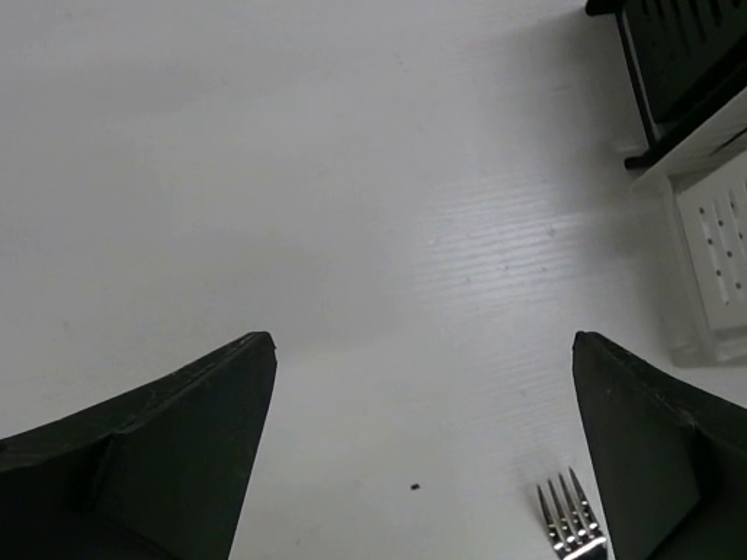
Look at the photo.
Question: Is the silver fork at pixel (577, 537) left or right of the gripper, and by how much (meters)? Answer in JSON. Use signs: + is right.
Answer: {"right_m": 0.077}

